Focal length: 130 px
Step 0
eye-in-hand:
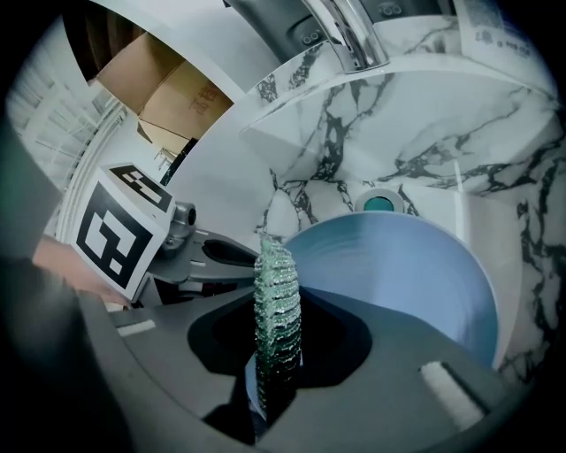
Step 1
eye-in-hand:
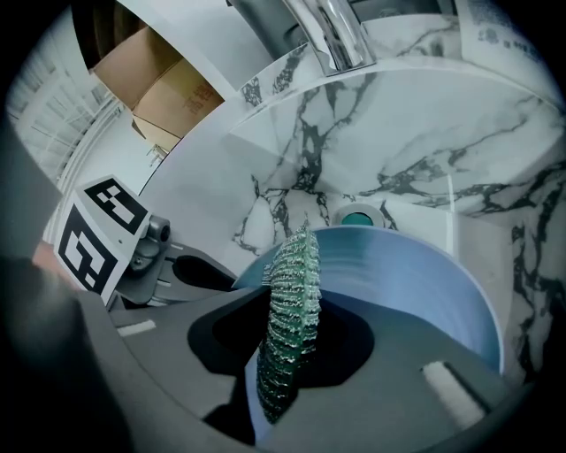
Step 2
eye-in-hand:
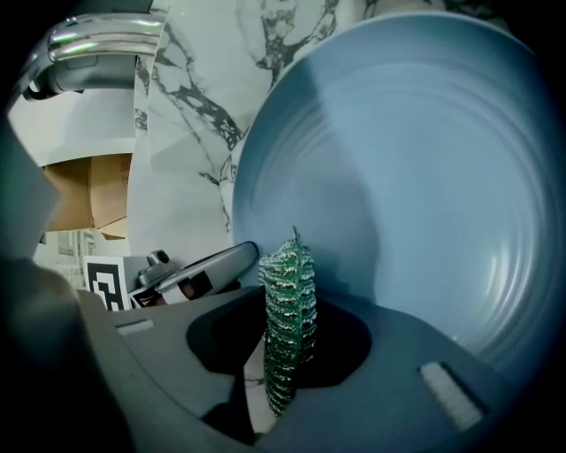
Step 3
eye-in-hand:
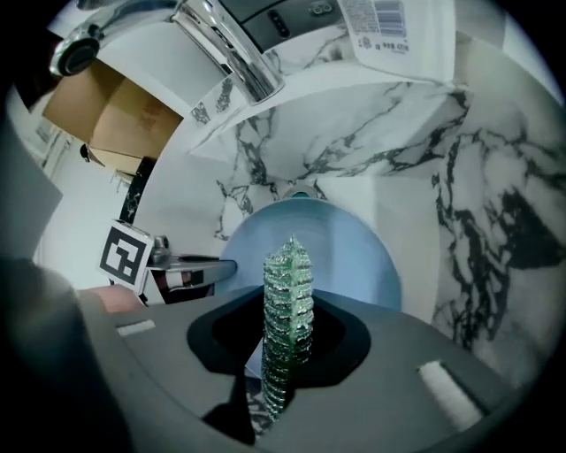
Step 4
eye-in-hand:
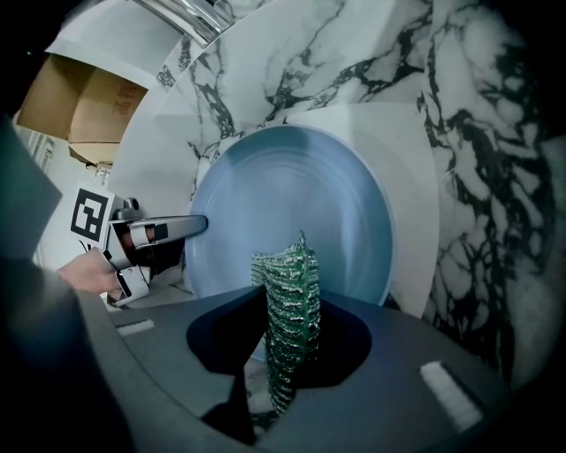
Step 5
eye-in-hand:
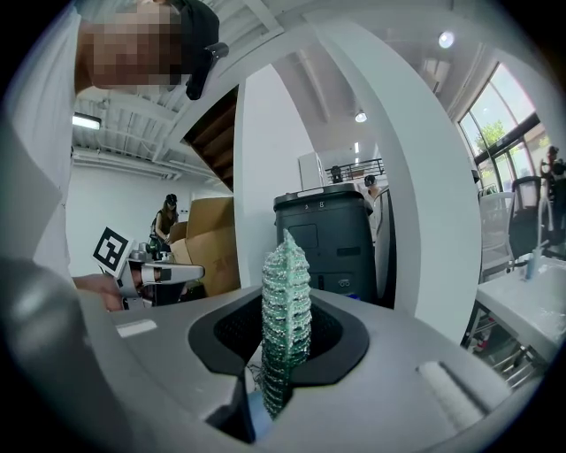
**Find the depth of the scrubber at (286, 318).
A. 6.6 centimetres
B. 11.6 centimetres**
A

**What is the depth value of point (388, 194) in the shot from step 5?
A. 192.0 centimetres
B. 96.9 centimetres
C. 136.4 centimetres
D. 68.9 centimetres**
D

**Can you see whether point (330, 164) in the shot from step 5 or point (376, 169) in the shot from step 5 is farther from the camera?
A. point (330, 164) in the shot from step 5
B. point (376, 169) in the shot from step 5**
A

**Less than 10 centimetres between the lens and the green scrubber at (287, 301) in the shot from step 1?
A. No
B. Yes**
B

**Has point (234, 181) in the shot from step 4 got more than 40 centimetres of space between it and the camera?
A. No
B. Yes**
A

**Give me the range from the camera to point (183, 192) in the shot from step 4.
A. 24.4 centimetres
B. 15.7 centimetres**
A

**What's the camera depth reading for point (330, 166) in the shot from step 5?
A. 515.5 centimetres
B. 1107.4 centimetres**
A

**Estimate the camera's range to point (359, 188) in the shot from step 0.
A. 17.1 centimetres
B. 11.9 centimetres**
A

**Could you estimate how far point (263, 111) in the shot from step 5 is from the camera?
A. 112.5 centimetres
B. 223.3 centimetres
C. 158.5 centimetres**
A

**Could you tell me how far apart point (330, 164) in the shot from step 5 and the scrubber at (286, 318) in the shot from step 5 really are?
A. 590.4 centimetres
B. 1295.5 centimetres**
A

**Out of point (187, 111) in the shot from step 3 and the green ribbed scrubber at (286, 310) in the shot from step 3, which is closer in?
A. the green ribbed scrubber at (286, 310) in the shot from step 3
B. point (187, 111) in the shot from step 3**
A

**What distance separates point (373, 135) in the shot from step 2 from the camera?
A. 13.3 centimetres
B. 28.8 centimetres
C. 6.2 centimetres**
C

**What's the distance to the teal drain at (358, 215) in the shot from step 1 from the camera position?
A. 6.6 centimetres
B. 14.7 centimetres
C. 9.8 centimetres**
B

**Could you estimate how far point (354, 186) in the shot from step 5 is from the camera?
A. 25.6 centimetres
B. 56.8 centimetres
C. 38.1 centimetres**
B

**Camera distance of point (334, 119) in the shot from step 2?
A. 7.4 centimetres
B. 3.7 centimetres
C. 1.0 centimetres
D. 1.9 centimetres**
A

